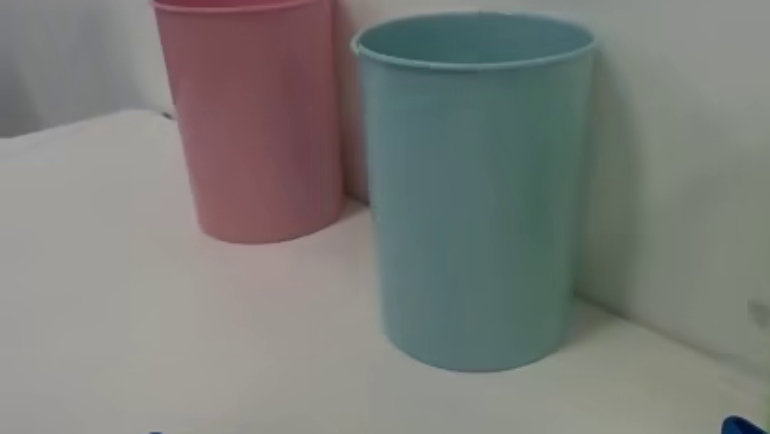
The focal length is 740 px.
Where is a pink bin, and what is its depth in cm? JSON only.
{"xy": [253, 90], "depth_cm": 64.6}
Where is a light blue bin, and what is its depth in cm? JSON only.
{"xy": [475, 156], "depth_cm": 45.1}
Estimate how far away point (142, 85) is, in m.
1.079
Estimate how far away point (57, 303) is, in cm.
62.0
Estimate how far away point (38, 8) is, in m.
1.288
